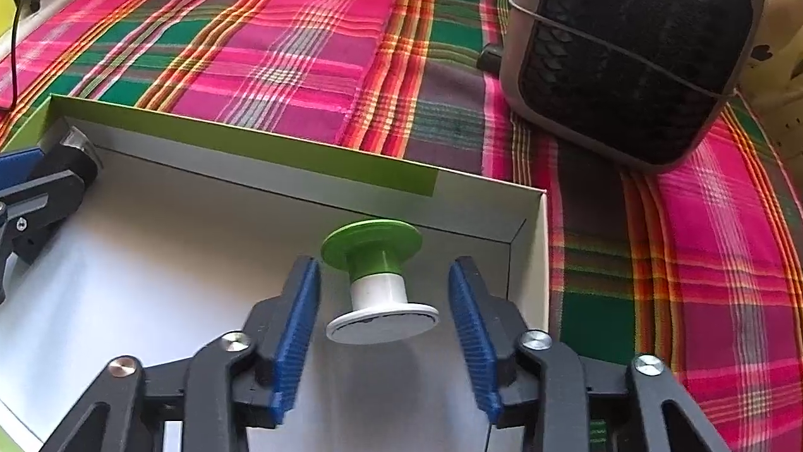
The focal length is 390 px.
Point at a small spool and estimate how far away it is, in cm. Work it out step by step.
Position in the image: (371, 251)
Edges: (376, 219), (384, 342)
Size in the image = sqrt((384 - 376)^2 + (342 - 219)^2) = 123 px
Real size: about 3.8 cm
Distance = focal length * real size / size in the image = 390 * 3.8 / 123 = 12.0 cm
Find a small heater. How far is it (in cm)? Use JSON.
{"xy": [637, 3], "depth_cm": 12.0}
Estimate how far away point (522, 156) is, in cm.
18.2
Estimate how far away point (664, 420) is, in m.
0.05
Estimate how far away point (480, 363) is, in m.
0.07
